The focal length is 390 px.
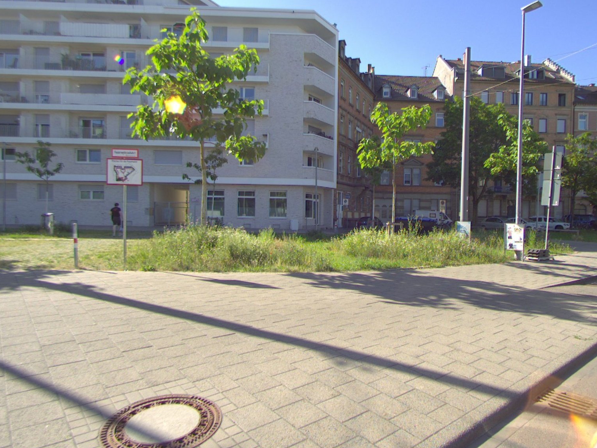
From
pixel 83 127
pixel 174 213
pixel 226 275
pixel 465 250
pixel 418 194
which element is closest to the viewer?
pixel 226 275

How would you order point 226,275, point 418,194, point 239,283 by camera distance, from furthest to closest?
point 418,194 > point 226,275 > point 239,283

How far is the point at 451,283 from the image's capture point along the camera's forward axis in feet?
26.5

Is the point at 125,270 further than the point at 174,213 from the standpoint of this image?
No

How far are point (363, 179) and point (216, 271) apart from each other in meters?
35.2

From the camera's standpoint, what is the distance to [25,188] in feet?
116

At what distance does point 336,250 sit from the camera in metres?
13.8

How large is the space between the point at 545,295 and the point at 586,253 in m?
11.8

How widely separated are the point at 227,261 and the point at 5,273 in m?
4.31

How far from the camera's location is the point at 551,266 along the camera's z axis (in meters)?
11.3

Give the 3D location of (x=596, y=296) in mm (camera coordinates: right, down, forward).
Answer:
(5711, 1344, 7177)

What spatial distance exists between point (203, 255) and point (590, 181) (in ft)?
119

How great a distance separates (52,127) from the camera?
34516 millimetres

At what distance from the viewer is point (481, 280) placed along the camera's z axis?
28.2 feet

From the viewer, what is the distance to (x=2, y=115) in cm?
3549

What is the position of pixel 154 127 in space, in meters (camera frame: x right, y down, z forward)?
(-3.94, -2.55, 10.95)

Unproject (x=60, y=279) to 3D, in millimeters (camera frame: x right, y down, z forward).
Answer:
(-4314, 972, 7345)

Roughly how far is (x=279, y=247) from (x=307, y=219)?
2355 cm

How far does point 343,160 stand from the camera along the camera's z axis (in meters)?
39.8

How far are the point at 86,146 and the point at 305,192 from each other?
63.1ft

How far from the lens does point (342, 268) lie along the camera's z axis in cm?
947

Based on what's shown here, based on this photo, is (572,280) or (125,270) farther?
(572,280)

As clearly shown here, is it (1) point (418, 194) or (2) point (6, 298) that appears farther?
(1) point (418, 194)
